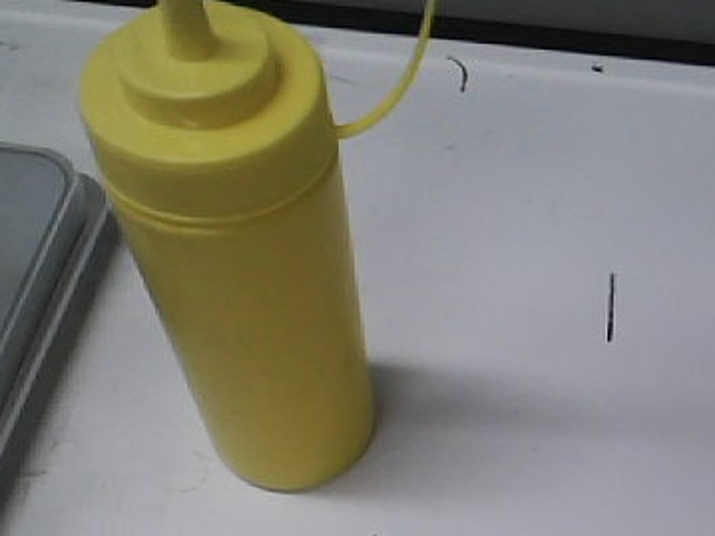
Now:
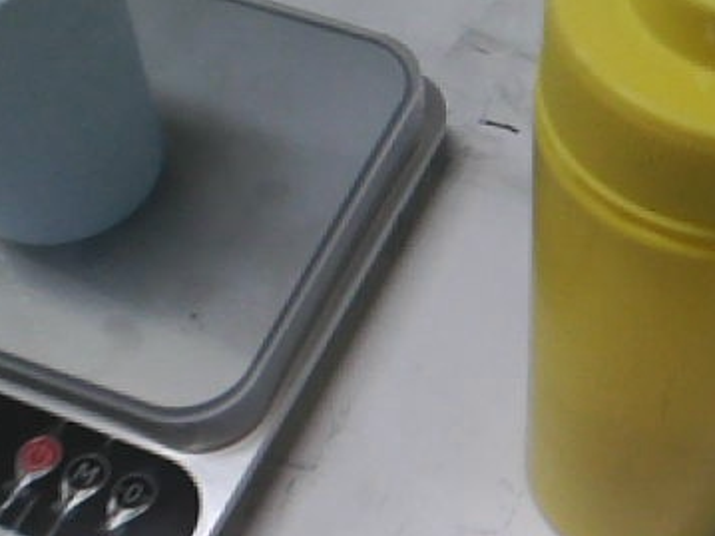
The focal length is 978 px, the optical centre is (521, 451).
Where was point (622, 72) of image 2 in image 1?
[136, 137]
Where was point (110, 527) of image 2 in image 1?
out of view
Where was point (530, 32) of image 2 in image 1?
hidden
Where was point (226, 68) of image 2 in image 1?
out of view
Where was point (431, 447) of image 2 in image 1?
[135, 439]
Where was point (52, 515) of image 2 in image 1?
out of view
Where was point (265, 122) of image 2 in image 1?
out of view
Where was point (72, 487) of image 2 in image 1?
out of view
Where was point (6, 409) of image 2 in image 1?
out of view
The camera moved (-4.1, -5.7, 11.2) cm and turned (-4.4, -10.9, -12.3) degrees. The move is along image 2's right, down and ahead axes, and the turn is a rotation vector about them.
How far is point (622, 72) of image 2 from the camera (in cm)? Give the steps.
In image 1: (136, 137)
Lens distortion: small
Corrected for the turn = (136, 137) rotated by (4.4, 10.9, 12.3) degrees = (409, 15)
Shift in x = 409 - 622 = -213 px
Pixels from centre = 409 - 521 = -112 px
Depth = (focal length * move right - pixels from centre * move ahead) / shift = (978 * (-4.1) - (-112) * 11.2) / (-213) = (-4009.8 - (-1254.4)) / (-213) = -2755.4 / (-213) = 12.9 cm
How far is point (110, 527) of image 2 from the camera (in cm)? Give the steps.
In image 1: out of view, so can't triangulate
Estimated depth ~ 25.6 cm
